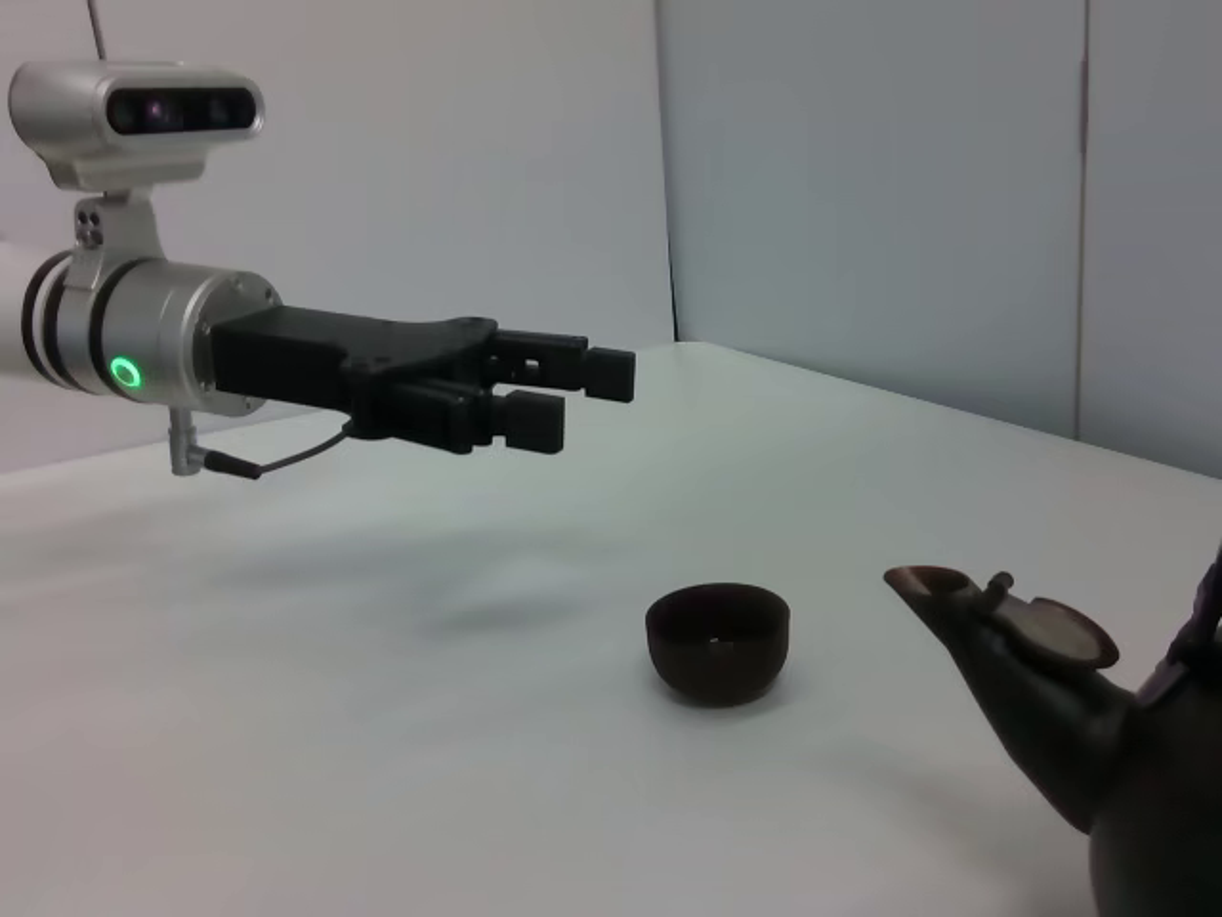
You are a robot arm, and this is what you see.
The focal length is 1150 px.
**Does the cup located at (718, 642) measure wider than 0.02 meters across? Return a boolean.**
true

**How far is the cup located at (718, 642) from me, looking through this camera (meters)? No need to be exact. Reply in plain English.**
In camera coordinates, the cup located at (718, 642) has a depth of 0.39 meters.

